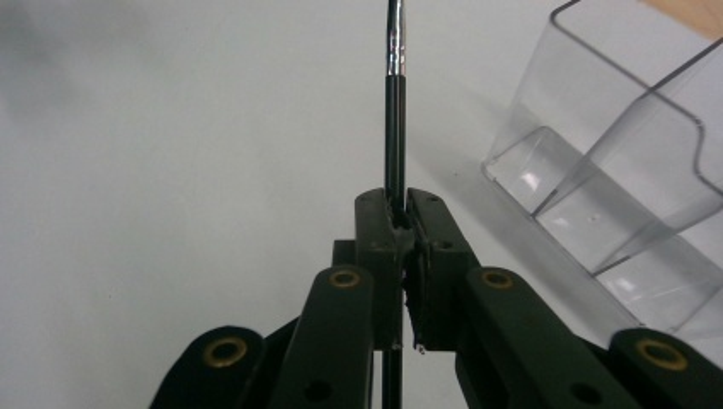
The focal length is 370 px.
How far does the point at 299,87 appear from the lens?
0.848 ft

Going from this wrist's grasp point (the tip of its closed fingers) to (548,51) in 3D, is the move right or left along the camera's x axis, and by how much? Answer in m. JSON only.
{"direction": "right", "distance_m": 0.062}

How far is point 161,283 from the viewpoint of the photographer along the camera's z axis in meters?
0.198

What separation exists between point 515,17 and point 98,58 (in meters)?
0.321

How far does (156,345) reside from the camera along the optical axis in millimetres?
184

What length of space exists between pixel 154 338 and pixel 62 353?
4.5 centimetres

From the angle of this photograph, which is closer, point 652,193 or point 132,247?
point 652,193

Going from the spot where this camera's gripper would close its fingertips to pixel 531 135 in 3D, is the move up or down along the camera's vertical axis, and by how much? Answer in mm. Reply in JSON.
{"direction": "up", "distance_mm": 39}

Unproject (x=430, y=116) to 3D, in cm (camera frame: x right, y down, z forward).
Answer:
(4.6, -5.8, 24.4)

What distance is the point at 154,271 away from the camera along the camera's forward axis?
20.1 cm

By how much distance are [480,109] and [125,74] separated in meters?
0.254

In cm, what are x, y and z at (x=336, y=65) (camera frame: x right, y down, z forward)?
(-1.7, -10.0, 26.7)

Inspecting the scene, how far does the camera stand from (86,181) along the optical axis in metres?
0.228

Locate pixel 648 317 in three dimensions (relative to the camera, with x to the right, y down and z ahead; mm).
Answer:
(143, 56, 182)

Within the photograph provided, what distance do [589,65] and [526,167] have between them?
0.072 meters

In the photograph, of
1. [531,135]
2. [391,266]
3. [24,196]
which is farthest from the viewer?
[24,196]

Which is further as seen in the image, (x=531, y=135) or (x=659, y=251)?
(x=659, y=251)

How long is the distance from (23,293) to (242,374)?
0.220 meters

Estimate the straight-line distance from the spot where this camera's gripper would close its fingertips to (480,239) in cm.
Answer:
10.9

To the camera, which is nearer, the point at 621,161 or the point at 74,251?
the point at 621,161

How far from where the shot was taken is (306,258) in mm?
202

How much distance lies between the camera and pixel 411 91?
10.03 inches

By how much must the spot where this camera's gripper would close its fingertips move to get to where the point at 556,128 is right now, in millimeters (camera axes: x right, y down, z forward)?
(75, -39, 46)

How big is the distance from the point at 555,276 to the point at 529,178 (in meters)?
0.054

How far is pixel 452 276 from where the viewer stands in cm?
7.7

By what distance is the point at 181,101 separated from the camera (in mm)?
256

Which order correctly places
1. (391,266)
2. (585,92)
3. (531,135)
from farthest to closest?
(531,135), (585,92), (391,266)
